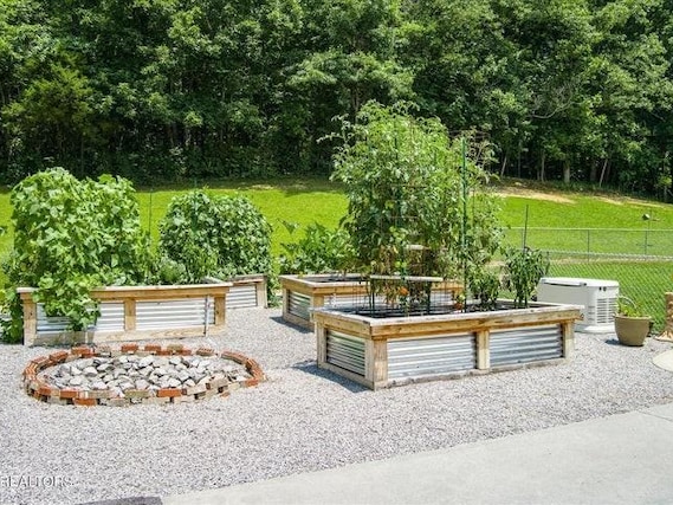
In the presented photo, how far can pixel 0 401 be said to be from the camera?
203 inches

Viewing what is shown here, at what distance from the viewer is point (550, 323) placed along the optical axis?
6506 mm

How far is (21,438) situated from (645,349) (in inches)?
250

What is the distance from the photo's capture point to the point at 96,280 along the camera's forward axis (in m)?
7.49

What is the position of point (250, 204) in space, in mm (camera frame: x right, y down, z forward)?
(-1432, -805, 10804)

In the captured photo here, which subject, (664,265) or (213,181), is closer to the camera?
(664,265)

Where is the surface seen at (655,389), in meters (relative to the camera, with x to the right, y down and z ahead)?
(2.75, 1.18, 5.58)

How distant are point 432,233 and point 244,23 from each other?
1001 inches

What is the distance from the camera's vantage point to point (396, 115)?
706 centimetres

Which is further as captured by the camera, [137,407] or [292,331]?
[292,331]

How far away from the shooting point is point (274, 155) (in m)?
31.8

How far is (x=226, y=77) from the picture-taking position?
1212 inches

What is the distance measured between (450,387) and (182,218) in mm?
5877

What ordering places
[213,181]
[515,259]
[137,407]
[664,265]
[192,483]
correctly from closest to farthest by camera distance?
[192,483], [137,407], [515,259], [664,265], [213,181]

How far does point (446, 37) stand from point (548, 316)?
2852 cm

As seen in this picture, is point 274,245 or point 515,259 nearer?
point 515,259

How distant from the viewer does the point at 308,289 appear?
879cm

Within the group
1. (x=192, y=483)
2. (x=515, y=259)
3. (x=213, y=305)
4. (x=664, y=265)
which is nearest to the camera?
(x=192, y=483)

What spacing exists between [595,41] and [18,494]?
3530 centimetres

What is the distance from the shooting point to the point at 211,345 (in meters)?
7.55

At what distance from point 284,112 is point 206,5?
608 cm

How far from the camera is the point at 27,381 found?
17.9 feet

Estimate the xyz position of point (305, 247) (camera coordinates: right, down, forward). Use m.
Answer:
(-0.49, -0.08, 10.47)
